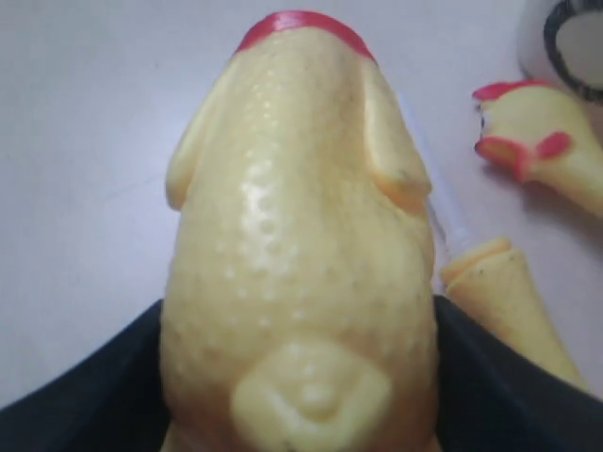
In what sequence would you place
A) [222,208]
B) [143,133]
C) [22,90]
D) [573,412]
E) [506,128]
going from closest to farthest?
1. [573,412]
2. [222,208]
3. [506,128]
4. [143,133]
5. [22,90]

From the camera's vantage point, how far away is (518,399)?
71mm

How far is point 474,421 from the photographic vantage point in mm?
85

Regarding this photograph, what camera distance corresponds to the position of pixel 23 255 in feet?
0.886

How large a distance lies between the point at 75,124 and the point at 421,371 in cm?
29.2

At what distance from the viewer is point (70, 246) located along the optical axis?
270 millimetres

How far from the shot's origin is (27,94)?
32.5cm

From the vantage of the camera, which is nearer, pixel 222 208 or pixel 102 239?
pixel 222 208

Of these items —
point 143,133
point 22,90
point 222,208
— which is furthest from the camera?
point 22,90

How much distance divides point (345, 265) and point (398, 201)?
30 mm

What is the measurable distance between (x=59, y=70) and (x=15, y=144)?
6.4cm

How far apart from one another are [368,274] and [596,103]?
243 millimetres

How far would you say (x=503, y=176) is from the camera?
0.270m

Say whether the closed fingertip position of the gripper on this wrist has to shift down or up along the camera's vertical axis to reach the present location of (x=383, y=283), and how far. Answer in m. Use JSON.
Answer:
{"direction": "up", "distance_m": 0.019}

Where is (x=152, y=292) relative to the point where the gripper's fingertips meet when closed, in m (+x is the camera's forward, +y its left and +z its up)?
(0.134, 0.082, -0.013)

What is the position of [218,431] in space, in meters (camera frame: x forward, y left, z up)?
(0.082, 0.014, -0.039)

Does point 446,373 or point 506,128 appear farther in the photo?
point 506,128

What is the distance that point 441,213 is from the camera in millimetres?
262

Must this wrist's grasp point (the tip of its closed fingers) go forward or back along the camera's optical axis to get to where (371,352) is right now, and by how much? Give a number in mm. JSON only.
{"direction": "back", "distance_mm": 38}

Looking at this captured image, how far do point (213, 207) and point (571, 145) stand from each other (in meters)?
0.214

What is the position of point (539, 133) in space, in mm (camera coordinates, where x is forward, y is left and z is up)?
(246, -126, 38)

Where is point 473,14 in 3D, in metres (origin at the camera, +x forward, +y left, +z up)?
(0.329, -0.122, 0.134)

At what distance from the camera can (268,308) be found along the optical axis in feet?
0.261

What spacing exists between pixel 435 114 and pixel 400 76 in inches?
1.46

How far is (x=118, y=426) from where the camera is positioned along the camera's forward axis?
7.8 centimetres

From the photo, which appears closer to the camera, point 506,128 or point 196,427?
point 196,427

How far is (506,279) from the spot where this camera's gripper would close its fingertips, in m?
0.129
